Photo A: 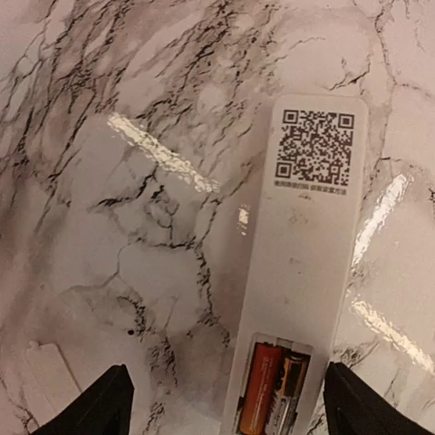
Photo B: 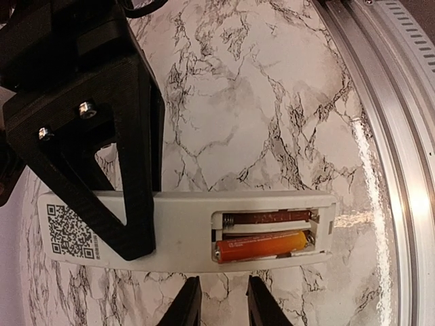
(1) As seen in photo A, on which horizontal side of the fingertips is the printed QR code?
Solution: right
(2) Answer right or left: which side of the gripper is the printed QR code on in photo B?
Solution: left
